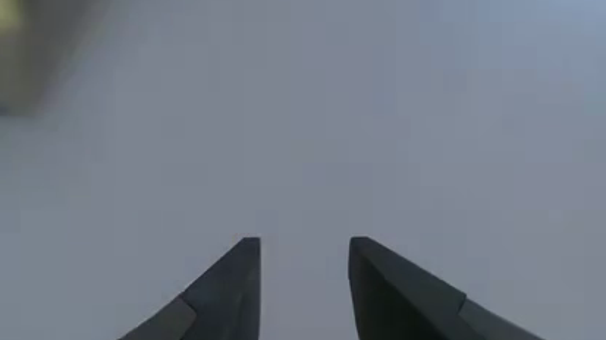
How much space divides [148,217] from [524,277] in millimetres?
213

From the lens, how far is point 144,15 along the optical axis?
271 millimetres

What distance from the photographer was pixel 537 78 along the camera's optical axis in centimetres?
32.6

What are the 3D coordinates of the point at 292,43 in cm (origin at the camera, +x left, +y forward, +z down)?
(0.7, 29.0, -7.7)

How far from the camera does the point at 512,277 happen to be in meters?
0.280

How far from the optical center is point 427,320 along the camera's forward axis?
0.226 ft

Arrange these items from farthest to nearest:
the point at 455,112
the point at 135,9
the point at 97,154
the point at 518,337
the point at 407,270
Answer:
the point at 455,112 → the point at 135,9 → the point at 97,154 → the point at 407,270 → the point at 518,337

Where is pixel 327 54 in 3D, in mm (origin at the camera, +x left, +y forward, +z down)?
(-14, 293, -70)

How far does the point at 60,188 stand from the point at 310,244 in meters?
0.133

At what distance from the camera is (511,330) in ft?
0.219

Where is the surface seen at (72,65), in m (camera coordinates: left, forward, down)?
(0.127, 0.251, -0.058)

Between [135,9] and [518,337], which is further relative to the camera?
[135,9]

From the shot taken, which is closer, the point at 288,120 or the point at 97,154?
the point at 97,154

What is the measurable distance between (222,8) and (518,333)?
26.2cm

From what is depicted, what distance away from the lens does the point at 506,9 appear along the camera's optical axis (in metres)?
0.338

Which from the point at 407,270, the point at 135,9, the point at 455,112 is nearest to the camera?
the point at 407,270

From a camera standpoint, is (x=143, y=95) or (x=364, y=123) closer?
(x=143, y=95)

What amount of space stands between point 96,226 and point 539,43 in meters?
0.306

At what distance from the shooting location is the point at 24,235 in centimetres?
22.2

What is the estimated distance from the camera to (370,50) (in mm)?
302

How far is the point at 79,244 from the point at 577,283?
27.9 cm

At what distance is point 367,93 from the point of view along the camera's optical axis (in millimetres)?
292

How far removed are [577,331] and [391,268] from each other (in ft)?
0.814
